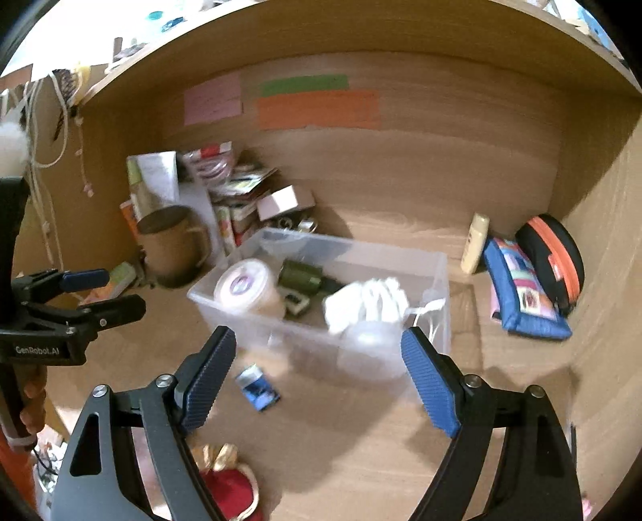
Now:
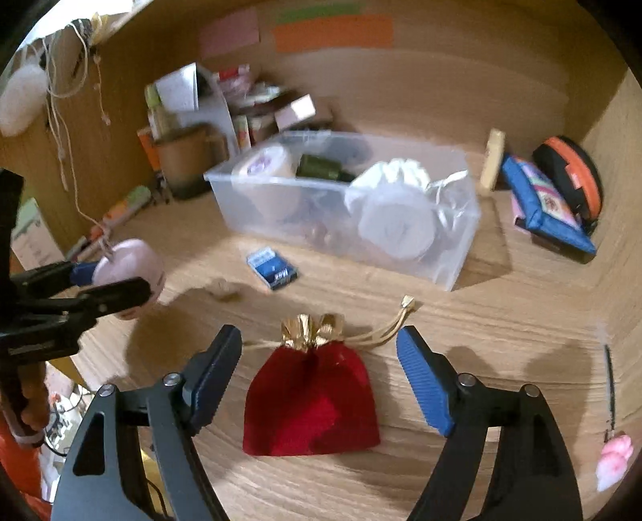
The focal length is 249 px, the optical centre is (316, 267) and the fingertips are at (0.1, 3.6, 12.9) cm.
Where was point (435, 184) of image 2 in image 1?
[414, 311]
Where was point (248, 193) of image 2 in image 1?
[232, 318]
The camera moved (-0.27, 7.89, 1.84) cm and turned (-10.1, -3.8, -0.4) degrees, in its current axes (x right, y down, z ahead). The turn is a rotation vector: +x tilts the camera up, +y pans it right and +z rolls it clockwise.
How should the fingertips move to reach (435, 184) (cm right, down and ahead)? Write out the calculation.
In image 1: (414, 311)
Lens distortion: too large to triangulate
Depth ≈ 19.6 cm
Right of the camera ≈ 10.7 cm
Down from the camera ≈ -7.5 cm
From the fingertips = (right, down, depth) - fingertips = (10.7, -7.5, 19.6) - (0.1, 3.6, 12.9) = (10.6, -11.1, 6.7) cm
Between the fingers? no
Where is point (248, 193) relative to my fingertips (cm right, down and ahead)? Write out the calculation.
In image 1: (232, 318)
Lens distortion: too large to triangulate
Depth ≈ 22.4 cm
Right of the camera ≈ -6.5 cm
Down from the camera ≈ -7.0 cm
From the fingertips = (right, down, depth) - fingertips = (-6.5, -7.0, 22.4) - (0.1, 3.6, 12.9) = (-6.6, -10.6, 9.5) cm
Between the fingers? no
